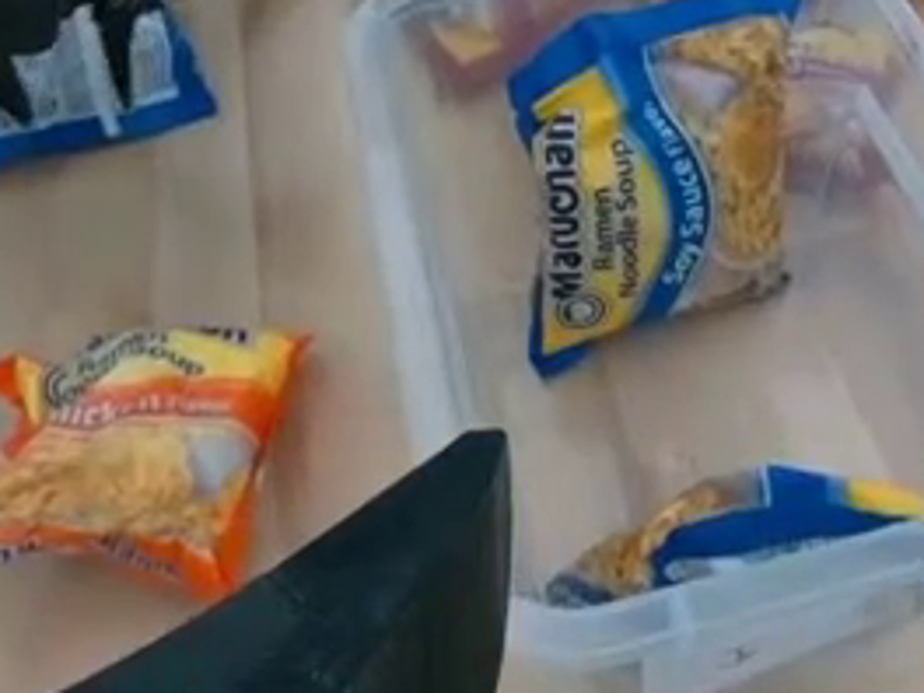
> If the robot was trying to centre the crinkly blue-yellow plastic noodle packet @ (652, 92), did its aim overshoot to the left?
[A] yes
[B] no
[A]
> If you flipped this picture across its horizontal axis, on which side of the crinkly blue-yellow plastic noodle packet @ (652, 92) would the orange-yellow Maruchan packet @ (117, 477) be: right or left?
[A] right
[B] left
[B]
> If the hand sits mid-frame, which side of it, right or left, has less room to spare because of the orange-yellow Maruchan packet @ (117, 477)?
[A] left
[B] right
[A]
